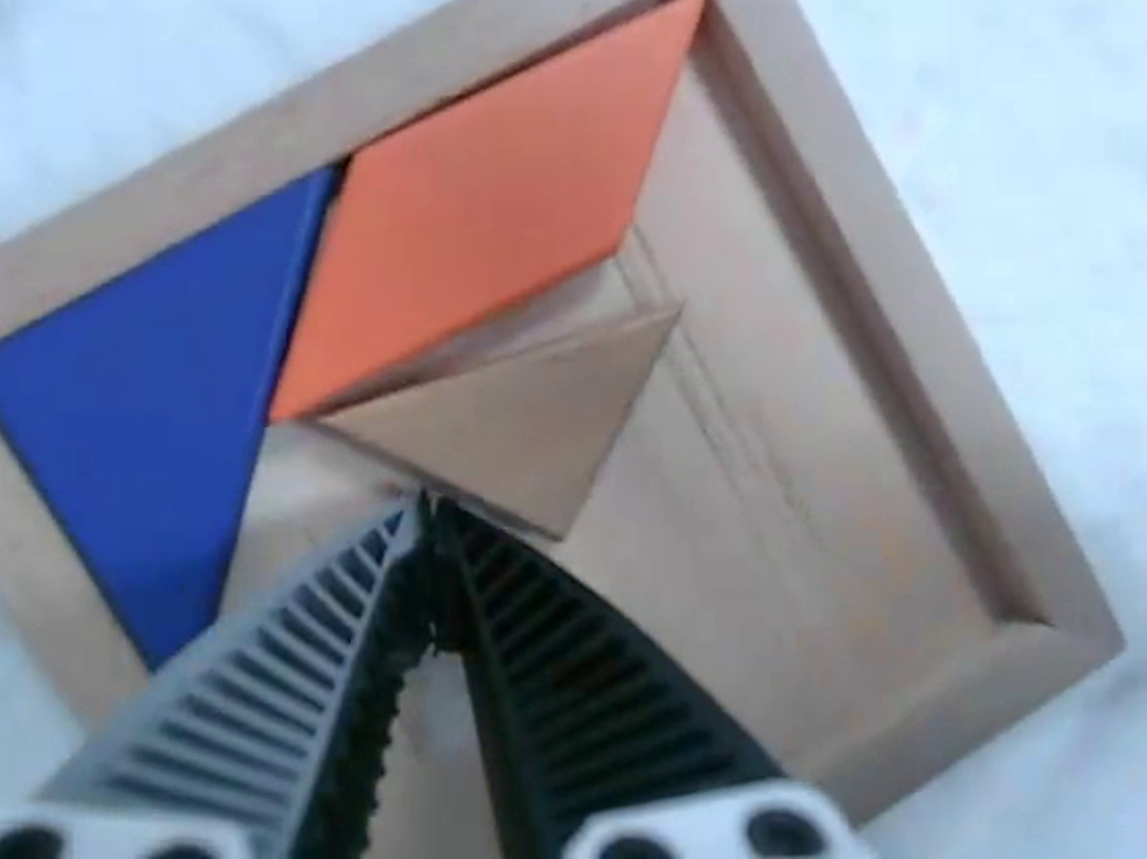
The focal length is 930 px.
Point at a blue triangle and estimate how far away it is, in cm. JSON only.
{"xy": [131, 422], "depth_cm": 11.6}
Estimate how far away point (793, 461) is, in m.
0.13
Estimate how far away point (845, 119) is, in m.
0.12
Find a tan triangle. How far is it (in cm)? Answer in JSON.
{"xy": [502, 413], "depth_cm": 12.0}
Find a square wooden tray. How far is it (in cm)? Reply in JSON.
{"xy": [857, 235], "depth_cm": 12.5}
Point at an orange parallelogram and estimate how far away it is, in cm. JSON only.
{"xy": [484, 196], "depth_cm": 11.7}
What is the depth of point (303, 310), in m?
0.12
